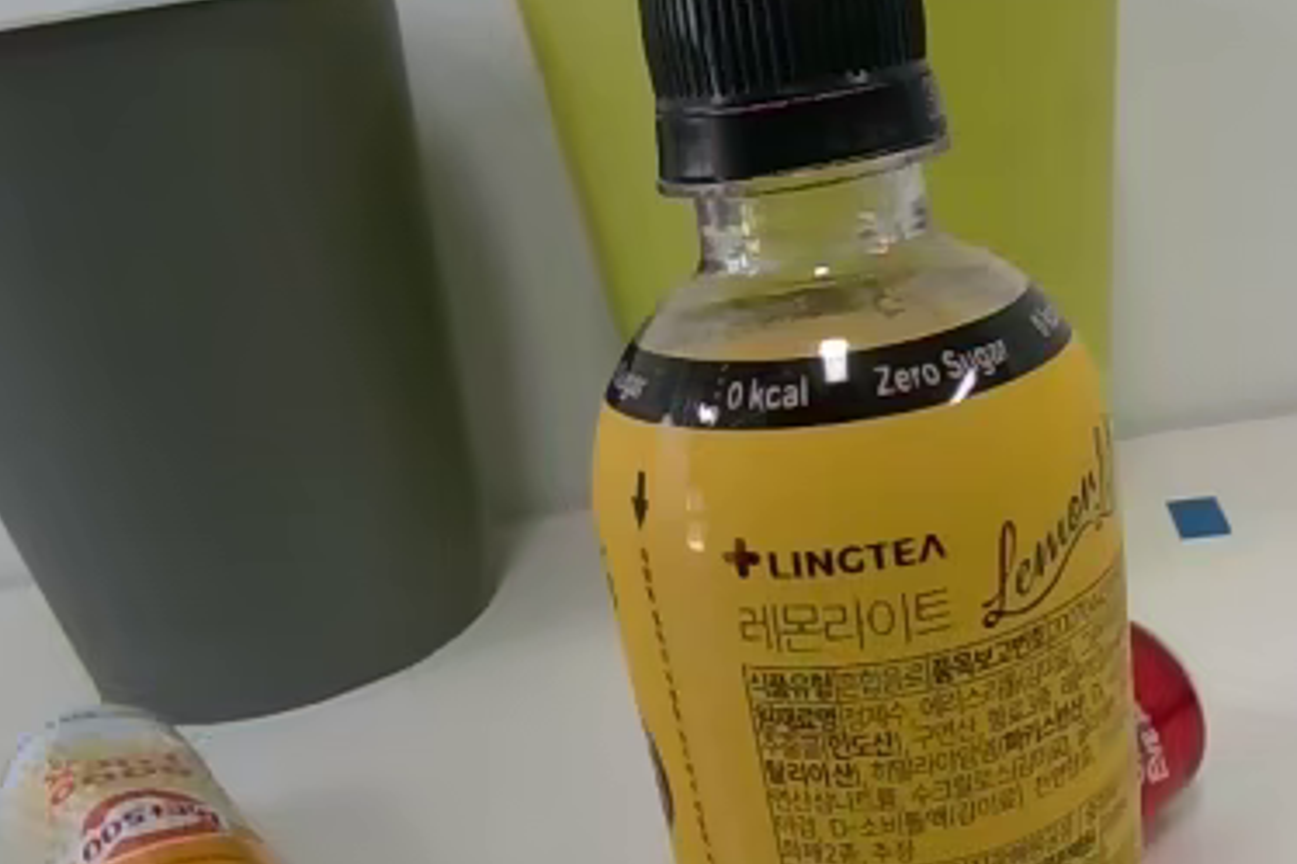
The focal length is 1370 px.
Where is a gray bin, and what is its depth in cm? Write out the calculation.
Location: (223, 393)
Endpoints: (153, 7), (270, 709)
Apparent size = sqrt((270 - 153)^2 + (709 - 7)^2) = 712 px
Real size ≈ 22.8 cm
Depth = focal length * real size / apparent size = 1370 * 22.8 / 712 = 43.9 cm
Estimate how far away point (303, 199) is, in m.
0.432
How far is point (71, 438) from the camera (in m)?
0.433
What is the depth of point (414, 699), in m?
0.480
